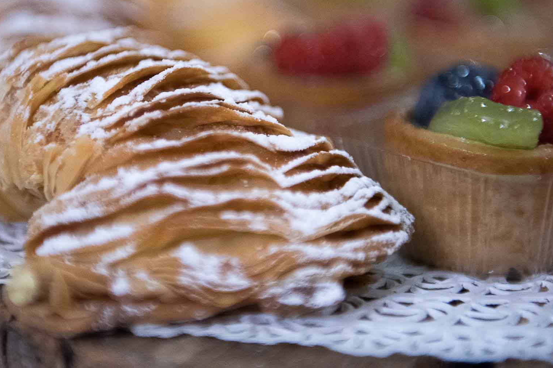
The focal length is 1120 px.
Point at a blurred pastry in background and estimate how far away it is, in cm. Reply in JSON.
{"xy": [2, 2], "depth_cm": 29.0}
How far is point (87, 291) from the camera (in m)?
0.191
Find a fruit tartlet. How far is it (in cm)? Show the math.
Pixel: (494, 168)
Opposite edges: (480, 65), (510, 276)
Apparent span = sqrt((510 - 480)^2 + (276 - 65)^2) = 213 px
Physical span: about 4.0 cm
Distance from the camera = focal length * physical span / apparent span = 1120 * 4.0 / 213 = 21.0 cm
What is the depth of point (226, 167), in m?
0.194
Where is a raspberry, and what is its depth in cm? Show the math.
Pixel: (334, 49)
Opposite edges: (274, 60), (386, 40)
Apparent span = sqrt((386 - 274)^2 + (60 - 40)^2) = 114 px
Physical span: about 2.8 cm
Distance from the camera = focal length * physical span / apparent span = 1120 * 2.8 / 114 = 27.5 cm
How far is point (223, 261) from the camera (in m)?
0.189
